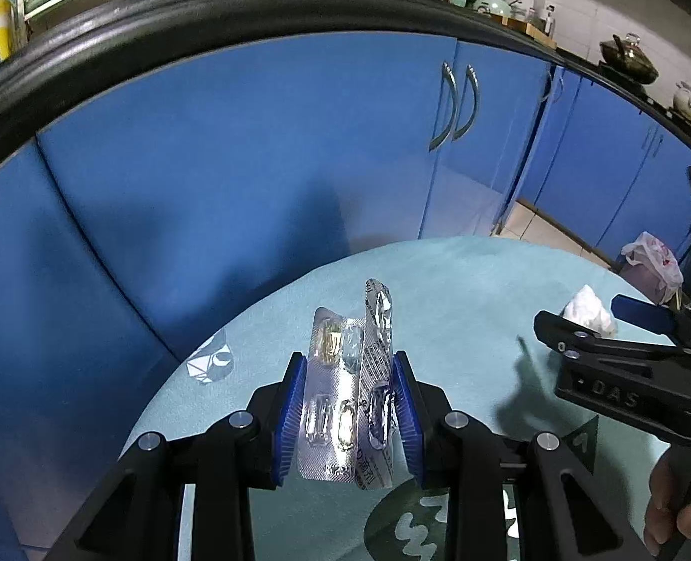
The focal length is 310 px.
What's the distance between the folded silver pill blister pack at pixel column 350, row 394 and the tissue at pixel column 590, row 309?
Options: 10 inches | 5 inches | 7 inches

7 inches

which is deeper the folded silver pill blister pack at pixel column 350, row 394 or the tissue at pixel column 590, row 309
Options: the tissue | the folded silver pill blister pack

the tissue

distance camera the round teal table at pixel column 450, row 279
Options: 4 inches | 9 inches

9 inches

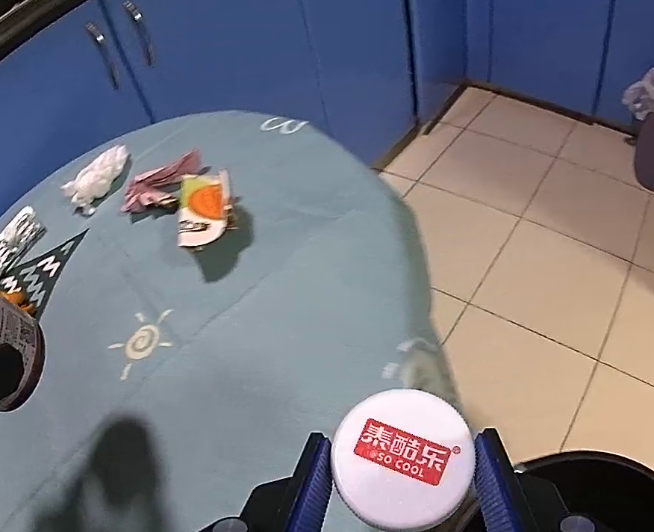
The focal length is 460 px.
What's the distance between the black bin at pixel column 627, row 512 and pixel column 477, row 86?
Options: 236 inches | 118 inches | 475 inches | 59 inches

59 inches

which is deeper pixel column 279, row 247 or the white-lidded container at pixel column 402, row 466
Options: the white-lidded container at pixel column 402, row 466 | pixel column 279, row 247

pixel column 279, row 247

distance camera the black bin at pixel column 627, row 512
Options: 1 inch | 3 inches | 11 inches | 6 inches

11 inches

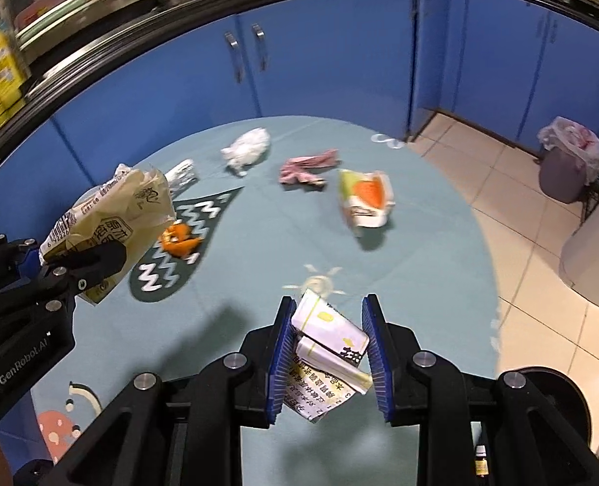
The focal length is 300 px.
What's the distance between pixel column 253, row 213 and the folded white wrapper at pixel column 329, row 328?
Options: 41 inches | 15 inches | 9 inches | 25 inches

9 inches

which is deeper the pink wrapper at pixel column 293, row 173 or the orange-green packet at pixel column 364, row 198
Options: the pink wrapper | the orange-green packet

the pink wrapper

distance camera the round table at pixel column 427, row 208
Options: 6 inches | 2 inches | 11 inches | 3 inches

11 inches

